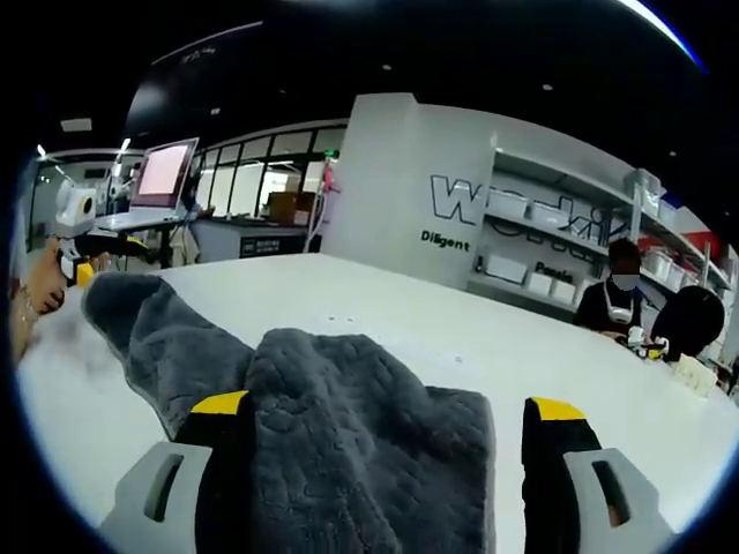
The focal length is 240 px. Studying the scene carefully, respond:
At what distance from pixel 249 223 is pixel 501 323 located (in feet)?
7.574

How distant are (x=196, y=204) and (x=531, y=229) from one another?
3735 millimetres

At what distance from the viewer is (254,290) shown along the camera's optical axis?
1.600 ft

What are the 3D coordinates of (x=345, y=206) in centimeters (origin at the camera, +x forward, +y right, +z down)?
(264.9, -42.6, -93.7)

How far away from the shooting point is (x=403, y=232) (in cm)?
264.5

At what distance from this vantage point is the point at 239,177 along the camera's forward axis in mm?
4014

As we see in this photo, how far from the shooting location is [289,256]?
92.3 centimetres

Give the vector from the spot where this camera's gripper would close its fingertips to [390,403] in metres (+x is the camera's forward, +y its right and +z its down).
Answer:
(0.080, -0.004, 0.051)

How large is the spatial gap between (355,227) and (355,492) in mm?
2722

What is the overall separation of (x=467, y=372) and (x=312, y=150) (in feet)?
13.219

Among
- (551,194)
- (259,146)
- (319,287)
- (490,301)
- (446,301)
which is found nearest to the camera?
(319,287)

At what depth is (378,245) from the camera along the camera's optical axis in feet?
8.831

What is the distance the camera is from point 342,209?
2.664m

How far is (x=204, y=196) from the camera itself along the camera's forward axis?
4.466 metres

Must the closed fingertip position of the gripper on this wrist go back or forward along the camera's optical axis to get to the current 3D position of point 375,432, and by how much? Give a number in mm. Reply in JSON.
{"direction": "forward", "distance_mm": 61}

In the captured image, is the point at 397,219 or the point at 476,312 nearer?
the point at 476,312

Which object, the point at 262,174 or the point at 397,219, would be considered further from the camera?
the point at 262,174

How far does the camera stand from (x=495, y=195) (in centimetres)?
198.6

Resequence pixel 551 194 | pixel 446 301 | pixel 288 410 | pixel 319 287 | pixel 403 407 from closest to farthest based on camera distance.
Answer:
1. pixel 288 410
2. pixel 403 407
3. pixel 319 287
4. pixel 446 301
5. pixel 551 194

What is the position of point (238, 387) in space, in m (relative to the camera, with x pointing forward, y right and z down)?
(0.153, -0.111, 0.076)

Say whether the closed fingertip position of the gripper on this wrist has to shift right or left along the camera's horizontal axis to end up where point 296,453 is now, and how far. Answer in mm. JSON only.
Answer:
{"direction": "left", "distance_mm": 63}

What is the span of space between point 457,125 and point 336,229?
187.3cm

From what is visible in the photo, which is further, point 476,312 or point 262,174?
point 262,174

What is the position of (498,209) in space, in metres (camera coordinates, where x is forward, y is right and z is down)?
(2.008, 1.064, -0.733)

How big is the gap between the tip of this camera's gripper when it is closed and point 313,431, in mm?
66

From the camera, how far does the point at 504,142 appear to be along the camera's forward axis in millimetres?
2105

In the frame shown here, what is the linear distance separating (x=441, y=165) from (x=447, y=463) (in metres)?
2.744
